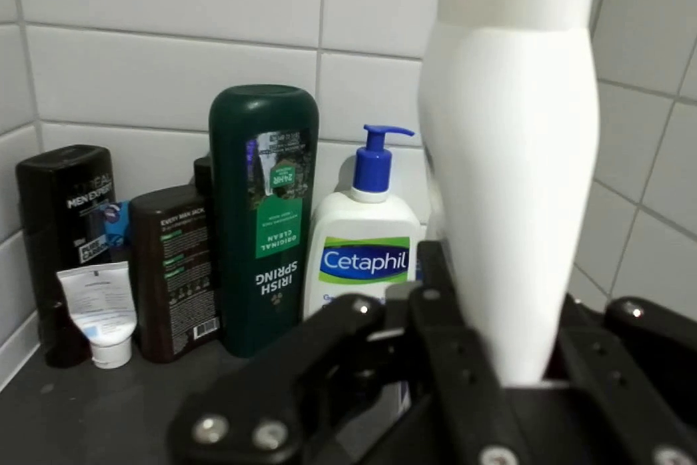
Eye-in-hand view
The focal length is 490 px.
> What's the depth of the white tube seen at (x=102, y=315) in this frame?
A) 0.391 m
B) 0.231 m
A) 0.391 m
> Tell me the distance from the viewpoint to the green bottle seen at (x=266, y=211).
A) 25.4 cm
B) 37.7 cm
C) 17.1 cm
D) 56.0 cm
B) 37.7 cm
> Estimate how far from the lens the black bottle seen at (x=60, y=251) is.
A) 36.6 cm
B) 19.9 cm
A) 36.6 cm
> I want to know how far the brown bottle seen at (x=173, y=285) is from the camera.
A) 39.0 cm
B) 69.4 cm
A) 39.0 cm
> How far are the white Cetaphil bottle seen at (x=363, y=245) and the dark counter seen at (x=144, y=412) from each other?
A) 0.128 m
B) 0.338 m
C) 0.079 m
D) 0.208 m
D) 0.208 m
